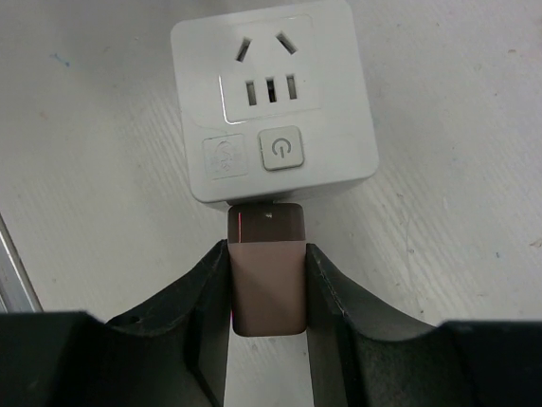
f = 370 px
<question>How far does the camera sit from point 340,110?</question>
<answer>Around 0.115 metres.</answer>
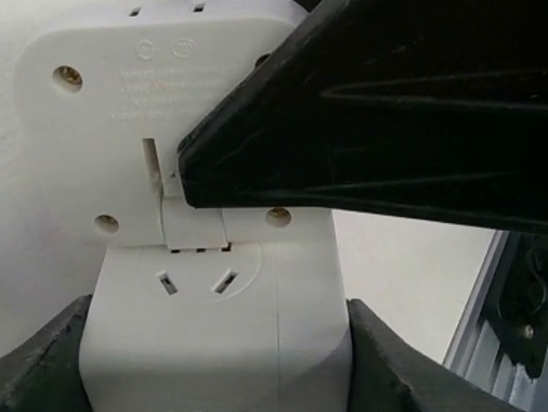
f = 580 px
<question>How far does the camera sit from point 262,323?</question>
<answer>Around 0.121 metres.</answer>
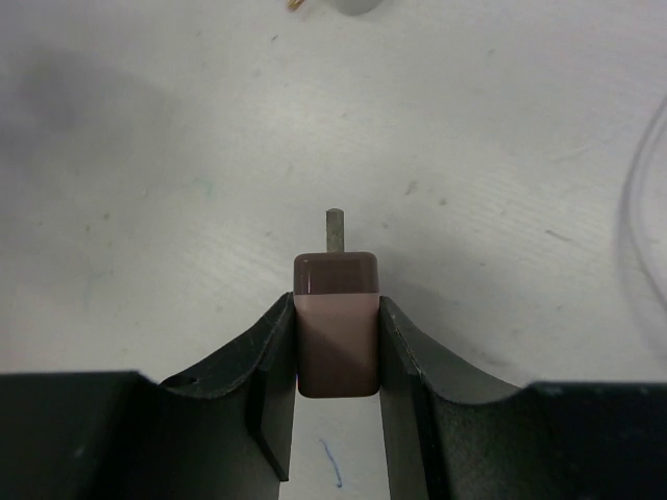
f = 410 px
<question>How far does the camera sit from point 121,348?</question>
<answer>Around 0.228 metres.</answer>
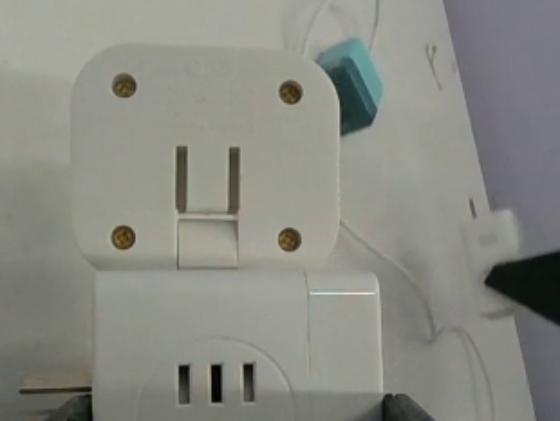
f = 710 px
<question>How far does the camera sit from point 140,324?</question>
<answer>Around 0.131 metres.</answer>
